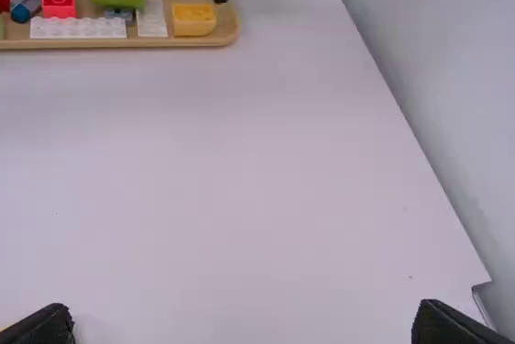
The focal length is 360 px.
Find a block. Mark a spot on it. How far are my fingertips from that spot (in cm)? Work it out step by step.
Where the fingertips would meet: pixel (245, 322), depth: about 9.5 cm
Block: pixel (193, 20), depth: about 41.0 cm
Forward = object depth - fingertip depth = 41.0 - 9.5 = 31.5 cm
Right of the fingertips: about -5.7 cm
Down from the fingertips: about -22.9 cm
Total distance = sqrt(forward^2 + right^2 + down^2) = sqrt(31.5^2 + (-5.7)^2 + (-22.9)^2) = 39.4 cm
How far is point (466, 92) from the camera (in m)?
0.383
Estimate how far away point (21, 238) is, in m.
0.284
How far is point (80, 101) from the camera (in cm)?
35.5
